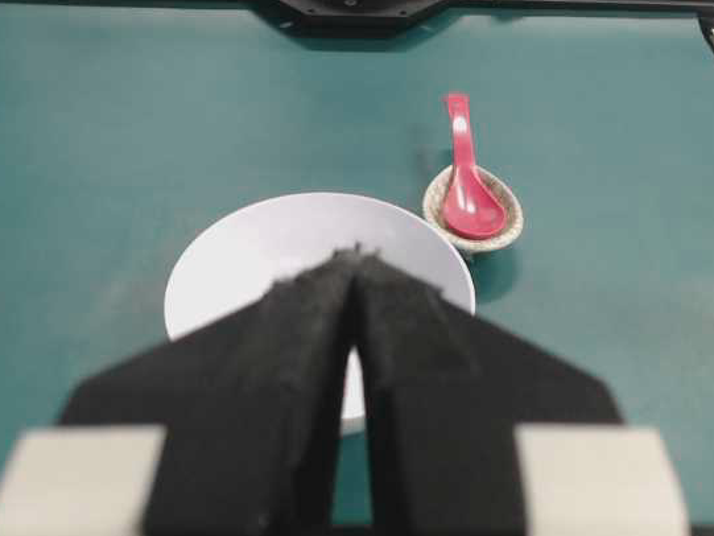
Say whether the point at [457, 279] is located less than 60 cm from the camera that shot this. (Y/N) Y
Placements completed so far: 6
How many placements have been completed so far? 6 placements
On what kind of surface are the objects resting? The objects are resting on a flat, plain teal-green surface.
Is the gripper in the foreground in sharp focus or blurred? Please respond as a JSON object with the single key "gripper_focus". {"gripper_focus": "blurred"}
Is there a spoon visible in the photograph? Yes, there is.
Find the depth of the bowl @ [259, 250]. 47.7 cm
